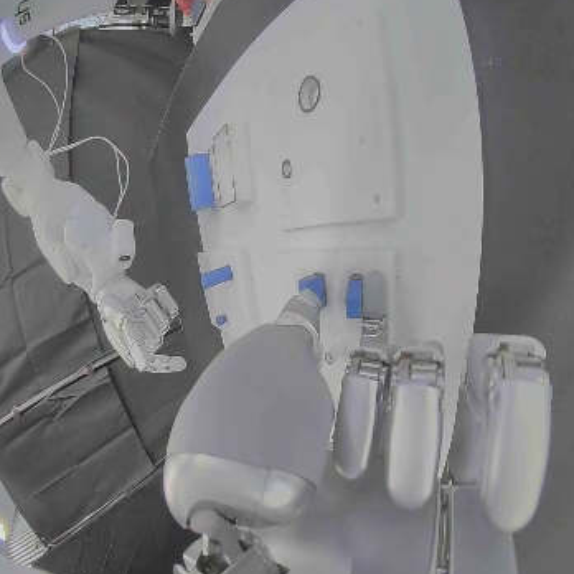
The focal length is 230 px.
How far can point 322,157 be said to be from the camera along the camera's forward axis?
0.150m

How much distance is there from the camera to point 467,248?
0.094 meters

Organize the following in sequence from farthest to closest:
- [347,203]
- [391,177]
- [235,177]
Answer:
[235,177] → [347,203] → [391,177]

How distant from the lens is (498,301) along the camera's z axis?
86 mm

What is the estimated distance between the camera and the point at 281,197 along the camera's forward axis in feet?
0.623

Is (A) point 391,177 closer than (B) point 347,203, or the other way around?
(A) point 391,177

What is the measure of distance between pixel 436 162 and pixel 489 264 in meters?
0.054

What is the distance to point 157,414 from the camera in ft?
3.440

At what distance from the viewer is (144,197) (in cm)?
99.0

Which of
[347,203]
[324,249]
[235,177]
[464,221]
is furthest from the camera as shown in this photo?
[235,177]

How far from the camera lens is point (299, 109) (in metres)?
0.156

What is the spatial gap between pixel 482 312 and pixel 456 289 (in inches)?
0.79

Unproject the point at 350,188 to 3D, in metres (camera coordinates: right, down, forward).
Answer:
(0.040, -0.053, 0.138)

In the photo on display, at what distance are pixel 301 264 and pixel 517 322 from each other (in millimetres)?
160

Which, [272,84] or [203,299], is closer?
[272,84]

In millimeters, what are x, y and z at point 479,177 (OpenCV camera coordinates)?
(96, -49, 82)

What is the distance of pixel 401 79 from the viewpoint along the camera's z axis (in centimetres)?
10.1

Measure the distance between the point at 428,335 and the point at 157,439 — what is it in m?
1.390

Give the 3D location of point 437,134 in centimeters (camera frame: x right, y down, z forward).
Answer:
(7.9, -7.0, 9.4)

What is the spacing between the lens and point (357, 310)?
0.452ft

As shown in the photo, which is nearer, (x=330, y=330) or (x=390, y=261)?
(x=390, y=261)

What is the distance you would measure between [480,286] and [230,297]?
0.280 m

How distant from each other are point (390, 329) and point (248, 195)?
17.4 cm
